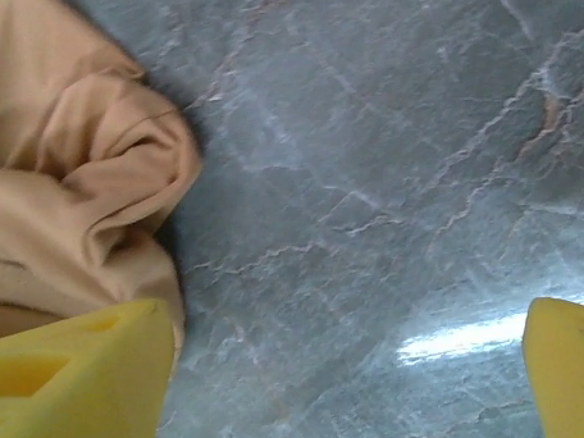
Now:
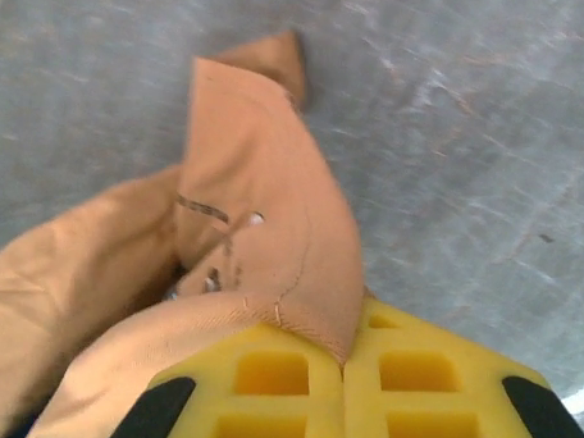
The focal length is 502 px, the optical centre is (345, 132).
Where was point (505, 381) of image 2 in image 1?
on the gripper
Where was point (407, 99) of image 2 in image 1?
[573, 185]
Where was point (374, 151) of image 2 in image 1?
[440, 267]
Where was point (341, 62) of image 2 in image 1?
[413, 39]
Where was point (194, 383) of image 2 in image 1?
on the gripper
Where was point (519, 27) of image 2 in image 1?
out of view
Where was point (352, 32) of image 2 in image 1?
out of view
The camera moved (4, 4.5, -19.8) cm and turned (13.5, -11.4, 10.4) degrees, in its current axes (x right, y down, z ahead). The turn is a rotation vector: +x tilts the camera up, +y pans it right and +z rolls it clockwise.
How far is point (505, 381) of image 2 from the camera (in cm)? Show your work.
In image 1: it moves with the camera, so can't triangulate
Estimated depth: about 6.2 cm
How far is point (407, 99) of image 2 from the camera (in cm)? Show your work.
In image 1: (573, 185)
Lens distortion: small
With the camera's turn undone = (573, 185) rotated by (-13.5, 11.4, -10.4) degrees = (742, 264)
Disparity in x = 742 - 407 = 335 px
Pixels from centre = 742 - 345 = 397 px
Depth = (focal length * move right - pixels from centre * move ahead) / disparity = (502 * 4 - 397 * (-19.8)) / 335 = (2008 - (-7860.6)) / 335 = 9868.6 / 335 = 29.5 cm
